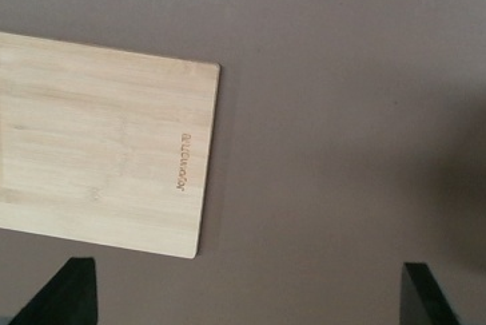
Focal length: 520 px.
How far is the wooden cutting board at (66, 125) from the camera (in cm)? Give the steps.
Real size: about 23.6 cm
Endpoints: (50, 234), (78, 44)
Size in the image = sqrt((78 - 50)^2 + (234 - 44)^2) = 192 px
Distance = focal length * real size / size in the image = 520 * 23.6 / 192 = 63.9 cm
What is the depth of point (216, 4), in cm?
58.1
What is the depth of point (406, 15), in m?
0.58
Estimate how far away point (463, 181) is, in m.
0.61
